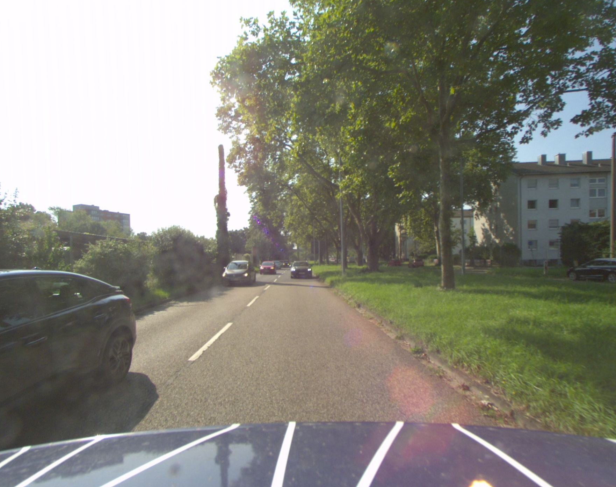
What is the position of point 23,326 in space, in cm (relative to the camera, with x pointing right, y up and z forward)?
(-254, -73, 267)

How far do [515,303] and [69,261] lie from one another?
11.7 meters

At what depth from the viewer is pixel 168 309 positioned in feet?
35.9

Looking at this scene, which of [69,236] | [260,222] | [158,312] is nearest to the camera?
[158,312]

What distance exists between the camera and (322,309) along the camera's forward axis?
9531mm

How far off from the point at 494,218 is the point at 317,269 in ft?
112

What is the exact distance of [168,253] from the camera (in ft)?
51.2

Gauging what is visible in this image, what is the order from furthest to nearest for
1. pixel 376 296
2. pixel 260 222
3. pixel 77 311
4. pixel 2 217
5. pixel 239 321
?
pixel 260 222 > pixel 376 296 > pixel 239 321 > pixel 2 217 > pixel 77 311

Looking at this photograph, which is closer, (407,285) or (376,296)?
(376,296)

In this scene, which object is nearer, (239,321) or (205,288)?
(239,321)

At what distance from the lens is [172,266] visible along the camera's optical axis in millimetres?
15492

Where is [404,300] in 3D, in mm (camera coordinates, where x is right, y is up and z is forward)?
(2605, -1555, 8688)

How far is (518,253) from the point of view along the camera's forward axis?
42.4 meters

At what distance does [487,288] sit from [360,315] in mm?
5025

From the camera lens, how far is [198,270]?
62.4 ft

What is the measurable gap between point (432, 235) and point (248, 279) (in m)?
46.9

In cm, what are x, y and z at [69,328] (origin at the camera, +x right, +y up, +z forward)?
(-256, -90, 323)

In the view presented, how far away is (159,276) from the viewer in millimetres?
14997

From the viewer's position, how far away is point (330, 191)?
34.4 metres

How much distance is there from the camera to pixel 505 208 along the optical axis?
48559 mm

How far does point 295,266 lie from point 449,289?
18.1 metres

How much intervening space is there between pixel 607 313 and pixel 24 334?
8560mm

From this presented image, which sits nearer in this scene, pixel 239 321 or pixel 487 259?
pixel 239 321
